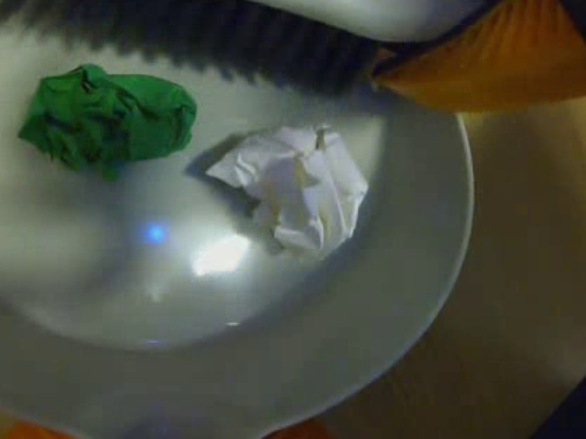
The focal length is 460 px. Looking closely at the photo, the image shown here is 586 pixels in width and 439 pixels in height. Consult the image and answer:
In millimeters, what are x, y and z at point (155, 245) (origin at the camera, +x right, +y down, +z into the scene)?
(-45, 10, 143)

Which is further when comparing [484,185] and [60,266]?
[484,185]

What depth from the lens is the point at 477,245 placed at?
200 millimetres

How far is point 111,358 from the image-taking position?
126 mm

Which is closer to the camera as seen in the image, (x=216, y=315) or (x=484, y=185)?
(x=216, y=315)

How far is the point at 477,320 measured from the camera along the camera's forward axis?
20.2 centimetres

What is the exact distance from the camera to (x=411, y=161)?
15.9 centimetres

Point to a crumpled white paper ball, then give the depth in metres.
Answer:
(298, 183), 0.149 metres

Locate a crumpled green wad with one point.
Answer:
[108,118]

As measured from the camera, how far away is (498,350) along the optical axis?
0.209 meters

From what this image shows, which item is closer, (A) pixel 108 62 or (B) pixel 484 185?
(A) pixel 108 62

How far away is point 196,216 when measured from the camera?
14.8 cm

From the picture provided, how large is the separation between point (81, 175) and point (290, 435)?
11.1 centimetres

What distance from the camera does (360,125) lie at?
16.3 centimetres

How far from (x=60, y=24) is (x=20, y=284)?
0.330ft

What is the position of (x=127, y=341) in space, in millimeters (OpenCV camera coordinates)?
(-52, 47, 135)

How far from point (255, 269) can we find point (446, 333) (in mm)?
103

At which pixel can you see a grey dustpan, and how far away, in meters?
[141, 277], 0.140 meters

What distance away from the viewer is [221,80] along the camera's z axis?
14.5cm

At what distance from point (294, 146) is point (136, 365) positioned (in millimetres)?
96
